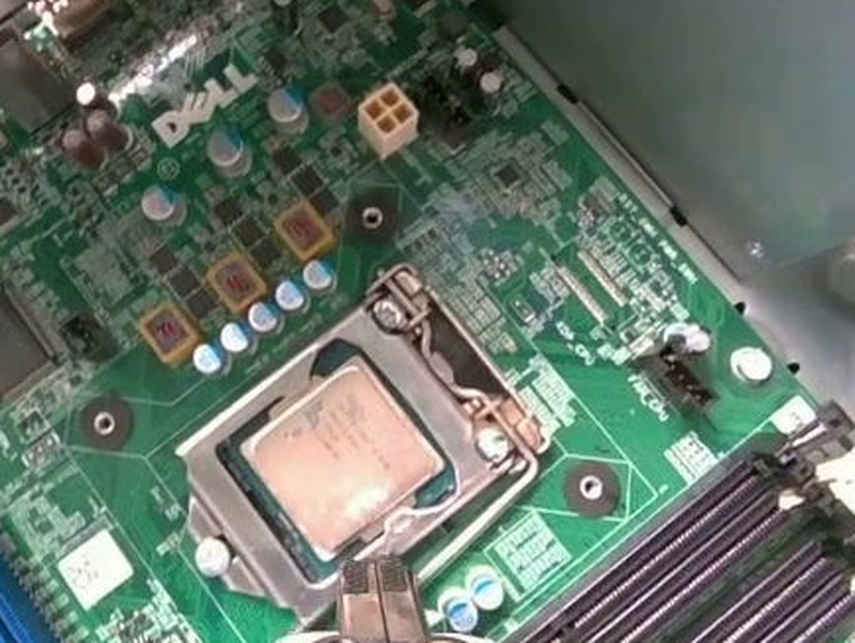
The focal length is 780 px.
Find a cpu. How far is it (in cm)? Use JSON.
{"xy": [341, 456], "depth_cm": 16.4}
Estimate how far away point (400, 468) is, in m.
0.163
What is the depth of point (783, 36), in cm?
12.1
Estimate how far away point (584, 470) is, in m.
0.167
